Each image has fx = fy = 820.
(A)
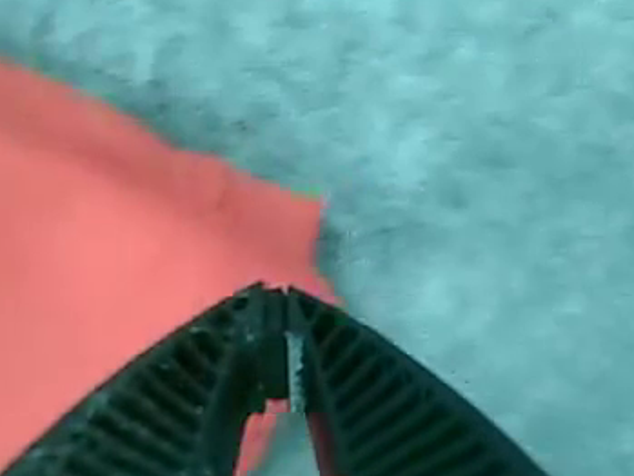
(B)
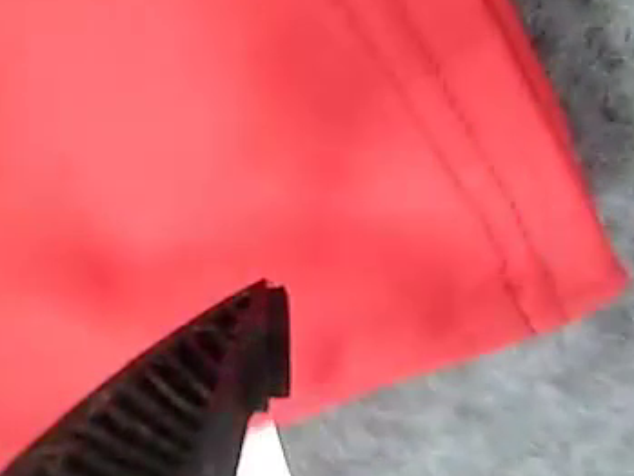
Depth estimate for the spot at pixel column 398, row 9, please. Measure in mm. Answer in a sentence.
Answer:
The spot at pixel column 398, row 9 sits about 135 millimetres away.
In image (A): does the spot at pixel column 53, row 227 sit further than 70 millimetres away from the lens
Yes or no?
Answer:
Yes
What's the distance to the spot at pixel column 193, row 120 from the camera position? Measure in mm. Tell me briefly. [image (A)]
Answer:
Around 168 millimetres.
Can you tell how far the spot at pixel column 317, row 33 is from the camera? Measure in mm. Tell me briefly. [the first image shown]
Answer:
About 164 millimetres.
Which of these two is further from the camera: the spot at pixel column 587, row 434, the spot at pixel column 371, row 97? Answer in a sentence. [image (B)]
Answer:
My answer is the spot at pixel column 587, row 434.
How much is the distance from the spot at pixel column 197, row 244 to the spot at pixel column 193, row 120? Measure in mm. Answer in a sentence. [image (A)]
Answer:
It's about 25 millimetres.
